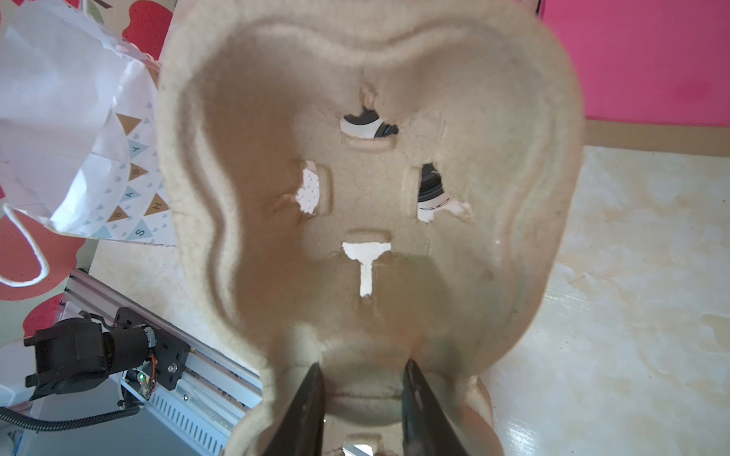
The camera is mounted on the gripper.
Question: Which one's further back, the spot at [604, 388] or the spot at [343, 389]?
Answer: the spot at [604, 388]

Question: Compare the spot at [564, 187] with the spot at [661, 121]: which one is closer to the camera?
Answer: the spot at [564, 187]

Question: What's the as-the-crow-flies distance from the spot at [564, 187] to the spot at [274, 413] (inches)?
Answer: 3.9 in

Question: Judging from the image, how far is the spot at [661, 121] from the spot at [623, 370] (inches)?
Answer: 8.4 in

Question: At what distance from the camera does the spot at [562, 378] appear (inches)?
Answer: 10.9 in

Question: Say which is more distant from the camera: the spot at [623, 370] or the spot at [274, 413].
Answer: the spot at [623, 370]

